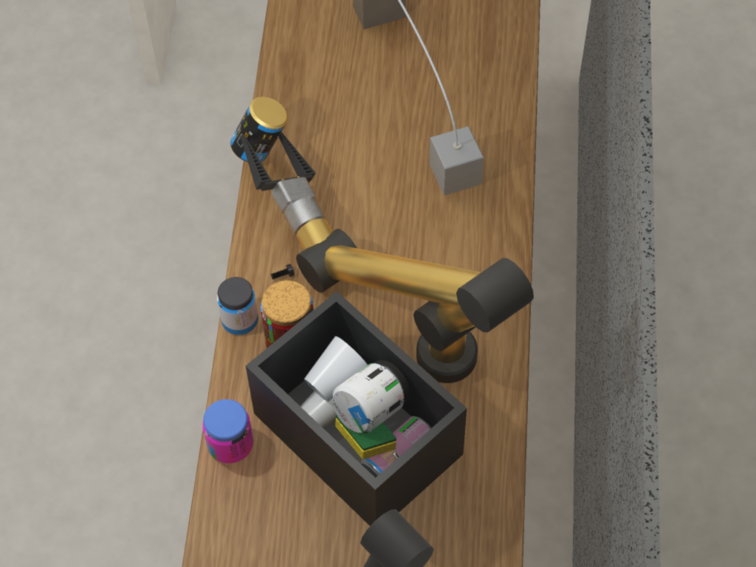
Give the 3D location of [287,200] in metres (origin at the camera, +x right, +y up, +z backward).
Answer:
(-0.160, 0.147, -2.750)

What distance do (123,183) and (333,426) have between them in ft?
4.794

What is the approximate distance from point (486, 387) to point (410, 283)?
0.924 ft

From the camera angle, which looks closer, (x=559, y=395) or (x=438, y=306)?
(x=438, y=306)

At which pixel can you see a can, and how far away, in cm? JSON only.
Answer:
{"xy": [260, 128], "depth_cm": 278.7}

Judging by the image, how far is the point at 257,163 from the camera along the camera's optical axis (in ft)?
9.127

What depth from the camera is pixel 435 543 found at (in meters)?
2.506

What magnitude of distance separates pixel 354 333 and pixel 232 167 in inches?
55.45

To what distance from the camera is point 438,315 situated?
8.266 ft

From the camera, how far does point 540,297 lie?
368.6 cm

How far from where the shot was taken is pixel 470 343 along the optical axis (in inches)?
104.67

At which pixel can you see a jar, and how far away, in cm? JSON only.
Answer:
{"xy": [227, 431], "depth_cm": 251.1}

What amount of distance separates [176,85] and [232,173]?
32.5 cm

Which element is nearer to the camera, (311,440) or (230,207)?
(311,440)

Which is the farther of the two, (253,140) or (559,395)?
(559,395)

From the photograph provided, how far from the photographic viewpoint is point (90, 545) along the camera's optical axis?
3.372 metres

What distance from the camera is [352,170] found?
113.96 inches

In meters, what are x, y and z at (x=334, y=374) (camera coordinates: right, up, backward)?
(-0.070, -0.148, -2.523)

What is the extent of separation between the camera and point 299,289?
8.486 ft
